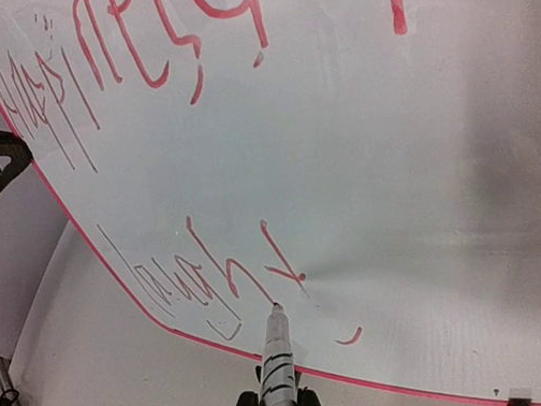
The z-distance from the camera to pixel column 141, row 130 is 0.146 meters.
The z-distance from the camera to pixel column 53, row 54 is 0.142 meters.
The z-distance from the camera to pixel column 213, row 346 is 0.275 meters.
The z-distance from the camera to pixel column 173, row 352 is 0.316 meters.
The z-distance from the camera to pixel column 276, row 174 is 0.125 meters.
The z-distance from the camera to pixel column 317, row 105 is 0.101 meters.
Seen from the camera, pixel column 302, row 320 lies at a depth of 0.181 meters.
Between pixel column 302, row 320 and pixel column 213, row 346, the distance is 0.125 meters.
